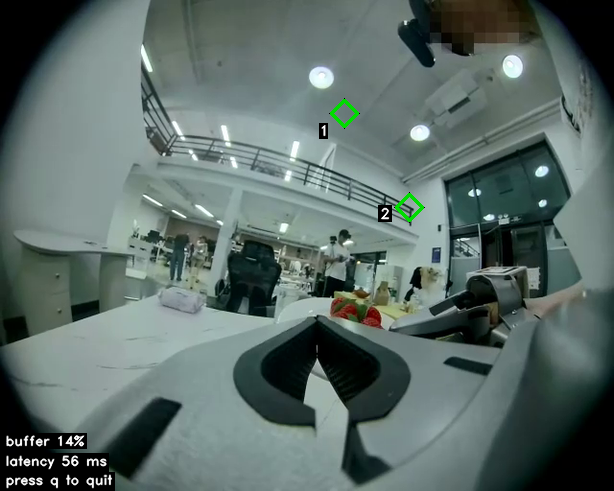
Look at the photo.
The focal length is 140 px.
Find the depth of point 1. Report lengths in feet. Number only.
11.2
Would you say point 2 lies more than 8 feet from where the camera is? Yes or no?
yes
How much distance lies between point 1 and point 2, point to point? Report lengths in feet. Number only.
12.5
